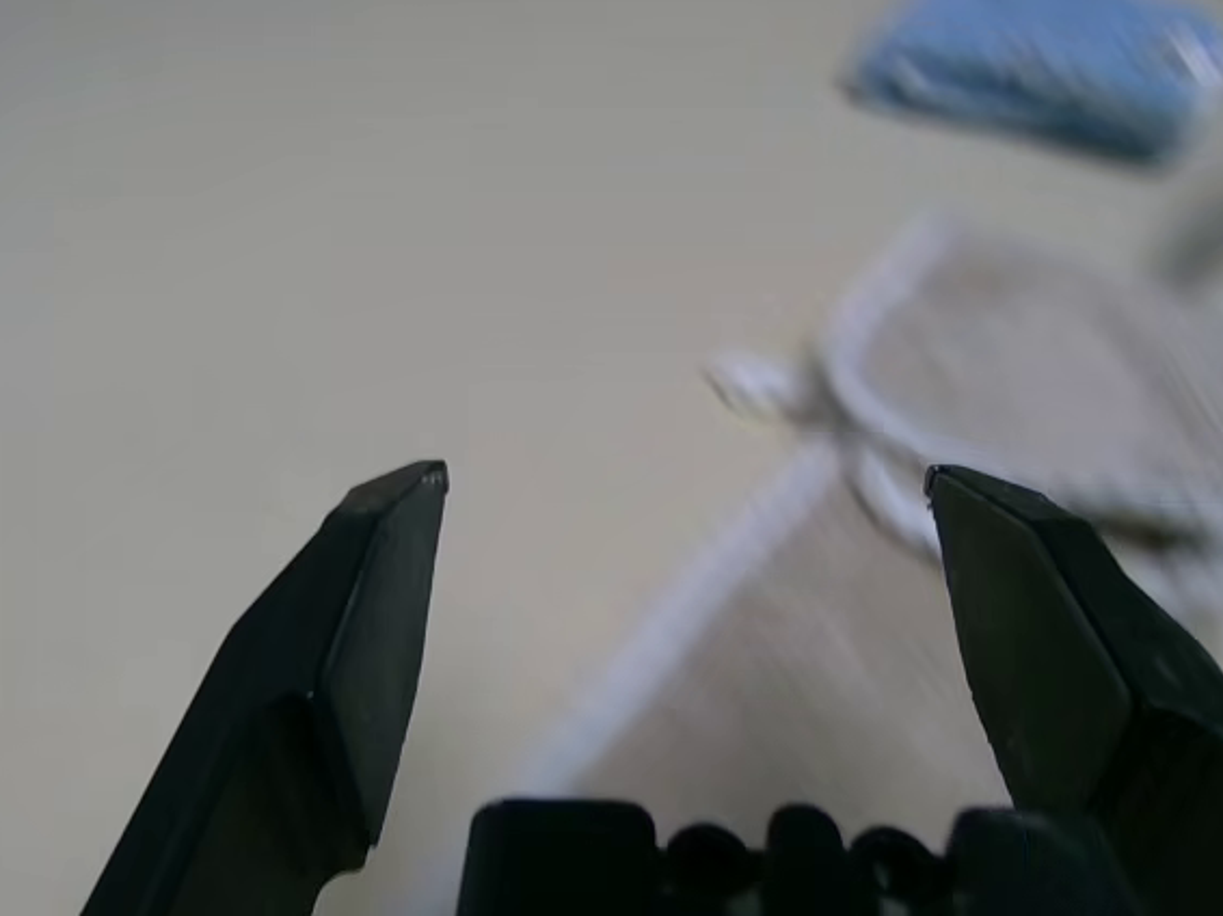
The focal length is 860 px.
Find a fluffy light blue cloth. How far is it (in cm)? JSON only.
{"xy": [1109, 68], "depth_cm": 40.1}
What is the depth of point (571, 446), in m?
0.29
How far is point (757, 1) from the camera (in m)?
0.60
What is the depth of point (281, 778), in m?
0.07
